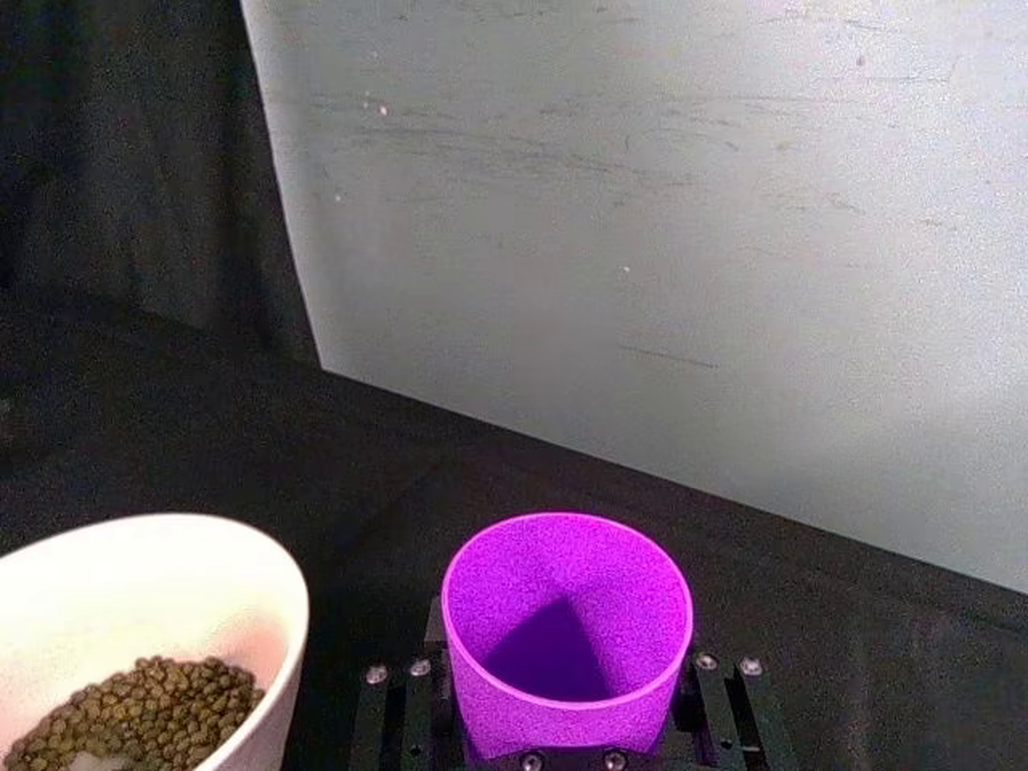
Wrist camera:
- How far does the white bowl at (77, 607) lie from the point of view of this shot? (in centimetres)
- It's about 24.5 cm away.
